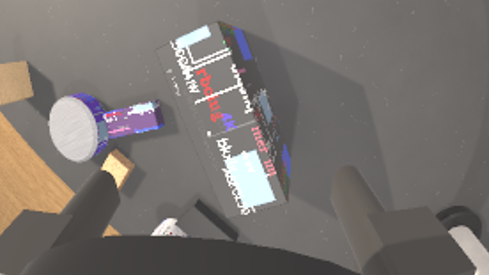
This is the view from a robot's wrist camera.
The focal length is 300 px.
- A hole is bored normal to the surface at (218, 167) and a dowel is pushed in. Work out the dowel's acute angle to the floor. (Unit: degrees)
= 90
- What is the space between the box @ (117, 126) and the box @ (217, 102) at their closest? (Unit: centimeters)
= 6.8
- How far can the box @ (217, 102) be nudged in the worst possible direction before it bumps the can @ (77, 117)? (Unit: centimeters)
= 14.3
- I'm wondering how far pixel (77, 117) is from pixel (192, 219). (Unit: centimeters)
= 18.6
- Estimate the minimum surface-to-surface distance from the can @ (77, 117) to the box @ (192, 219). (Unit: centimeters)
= 13.2
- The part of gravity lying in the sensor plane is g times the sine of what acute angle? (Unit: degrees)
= 19
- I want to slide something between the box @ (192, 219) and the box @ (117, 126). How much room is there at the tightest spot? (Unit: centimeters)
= 10.0
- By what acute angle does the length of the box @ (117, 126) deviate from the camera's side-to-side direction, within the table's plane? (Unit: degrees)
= 13
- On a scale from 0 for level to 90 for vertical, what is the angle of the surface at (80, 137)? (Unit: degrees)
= 0
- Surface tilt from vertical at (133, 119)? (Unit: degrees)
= 90
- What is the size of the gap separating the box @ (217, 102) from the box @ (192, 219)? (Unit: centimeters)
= 7.3
